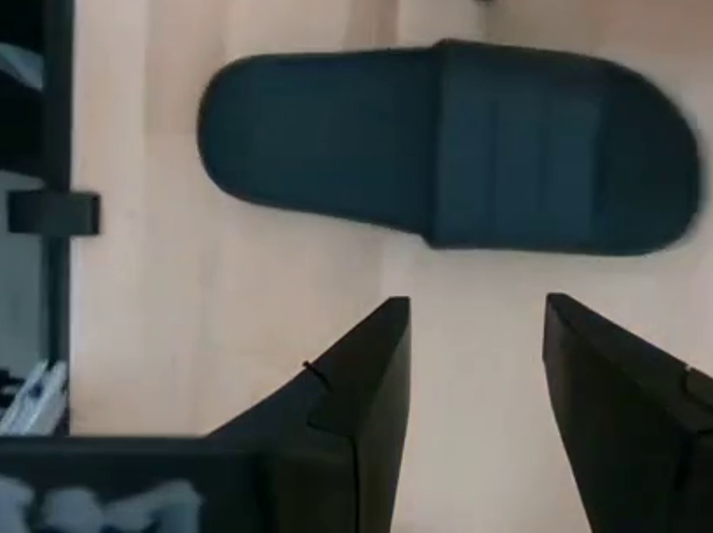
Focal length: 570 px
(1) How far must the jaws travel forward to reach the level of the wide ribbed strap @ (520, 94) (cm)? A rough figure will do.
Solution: 14
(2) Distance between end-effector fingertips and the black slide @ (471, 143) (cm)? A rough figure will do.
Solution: 14
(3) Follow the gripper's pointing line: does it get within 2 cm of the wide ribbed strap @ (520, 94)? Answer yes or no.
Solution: no
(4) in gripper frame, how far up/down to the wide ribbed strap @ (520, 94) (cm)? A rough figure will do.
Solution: 2 up
